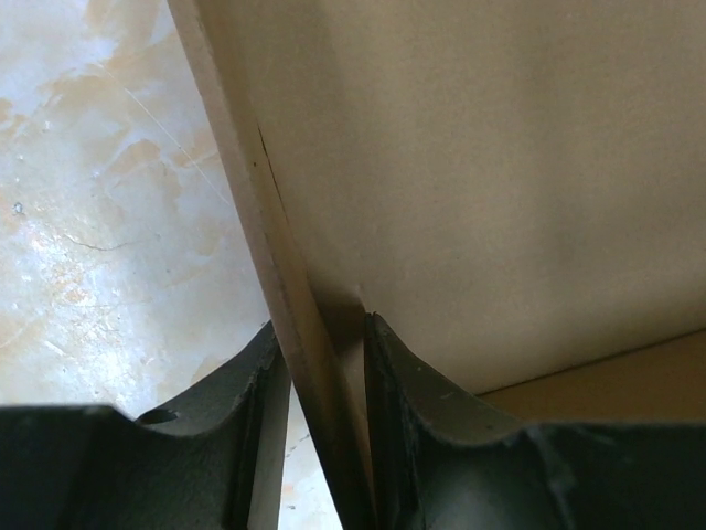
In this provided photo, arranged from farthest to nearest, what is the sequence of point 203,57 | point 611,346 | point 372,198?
point 611,346, point 372,198, point 203,57

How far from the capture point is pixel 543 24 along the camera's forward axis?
14.1cm

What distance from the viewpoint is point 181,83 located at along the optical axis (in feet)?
0.42

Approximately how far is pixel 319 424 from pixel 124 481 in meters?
0.07

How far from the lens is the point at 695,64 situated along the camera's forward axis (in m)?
0.15

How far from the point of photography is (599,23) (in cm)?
14.3

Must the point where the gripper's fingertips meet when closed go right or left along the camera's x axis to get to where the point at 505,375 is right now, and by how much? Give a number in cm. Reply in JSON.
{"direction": "right", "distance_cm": 6.0}

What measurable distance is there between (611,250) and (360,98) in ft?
0.32

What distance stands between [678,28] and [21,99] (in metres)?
0.19

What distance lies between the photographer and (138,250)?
0.14 meters

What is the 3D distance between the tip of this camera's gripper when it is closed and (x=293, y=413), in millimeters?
35

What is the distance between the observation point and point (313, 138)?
13.9cm

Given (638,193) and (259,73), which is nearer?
(259,73)

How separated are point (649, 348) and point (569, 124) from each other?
83 millimetres

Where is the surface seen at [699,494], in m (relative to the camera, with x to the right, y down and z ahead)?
(0.022, 0.014, 0.031)

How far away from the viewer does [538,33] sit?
0.463 feet

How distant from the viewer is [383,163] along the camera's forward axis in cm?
14.4

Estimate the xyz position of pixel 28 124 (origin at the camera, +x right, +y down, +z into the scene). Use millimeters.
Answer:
(-89, -38, 124)

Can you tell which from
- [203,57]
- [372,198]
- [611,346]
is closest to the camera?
[203,57]

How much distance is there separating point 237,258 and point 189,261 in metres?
0.01

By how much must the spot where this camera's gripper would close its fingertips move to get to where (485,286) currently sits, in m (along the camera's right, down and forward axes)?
(0.051, -0.012, 0.009)

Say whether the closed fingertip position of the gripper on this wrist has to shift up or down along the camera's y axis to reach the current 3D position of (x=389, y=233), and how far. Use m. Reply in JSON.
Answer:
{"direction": "up", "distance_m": 0.029}

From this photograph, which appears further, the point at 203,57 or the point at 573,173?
the point at 573,173

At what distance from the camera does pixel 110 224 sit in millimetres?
134

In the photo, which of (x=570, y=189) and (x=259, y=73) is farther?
(x=570, y=189)

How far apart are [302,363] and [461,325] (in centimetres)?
7.2

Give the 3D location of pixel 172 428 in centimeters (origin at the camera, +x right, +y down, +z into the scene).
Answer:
(-2.4, 2.2, 6.2)
